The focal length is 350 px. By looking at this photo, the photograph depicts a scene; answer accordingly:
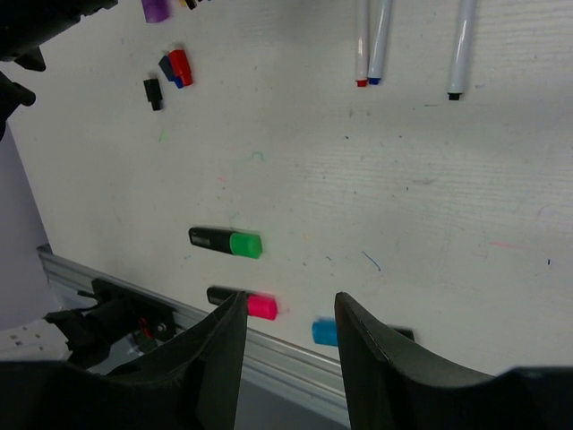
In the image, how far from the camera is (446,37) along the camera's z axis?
9.42 inches

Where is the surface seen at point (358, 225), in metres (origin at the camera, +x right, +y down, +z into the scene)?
(0.060, 0.004, 0.325)

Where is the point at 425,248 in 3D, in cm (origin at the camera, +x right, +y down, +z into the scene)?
(11.3, 2.4, 30.0)

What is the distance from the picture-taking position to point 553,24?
0.210m

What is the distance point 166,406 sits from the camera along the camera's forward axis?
2.49 inches

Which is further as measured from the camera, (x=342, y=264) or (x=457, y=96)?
(x=342, y=264)

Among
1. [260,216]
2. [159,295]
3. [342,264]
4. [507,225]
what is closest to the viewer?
[507,225]

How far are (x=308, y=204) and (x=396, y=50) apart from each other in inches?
6.04

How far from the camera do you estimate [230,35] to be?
0.324 m

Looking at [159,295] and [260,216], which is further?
[159,295]

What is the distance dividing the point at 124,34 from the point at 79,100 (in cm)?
14.5

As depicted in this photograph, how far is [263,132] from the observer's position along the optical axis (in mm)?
343

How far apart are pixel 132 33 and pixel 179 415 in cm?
43.1

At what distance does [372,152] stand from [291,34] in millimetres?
121

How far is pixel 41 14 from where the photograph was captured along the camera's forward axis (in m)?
0.184

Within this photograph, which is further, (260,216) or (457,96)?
(260,216)

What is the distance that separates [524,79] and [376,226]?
0.152m

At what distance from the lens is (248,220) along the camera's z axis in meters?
0.394

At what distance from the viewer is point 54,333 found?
44.5 centimetres

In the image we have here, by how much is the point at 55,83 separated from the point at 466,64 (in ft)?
1.745

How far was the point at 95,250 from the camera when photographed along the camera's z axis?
608 millimetres

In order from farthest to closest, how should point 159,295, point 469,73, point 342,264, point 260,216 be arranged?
1. point 159,295
2. point 260,216
3. point 342,264
4. point 469,73

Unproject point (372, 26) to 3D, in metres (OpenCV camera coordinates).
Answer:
(0.059, -0.144, 0.259)
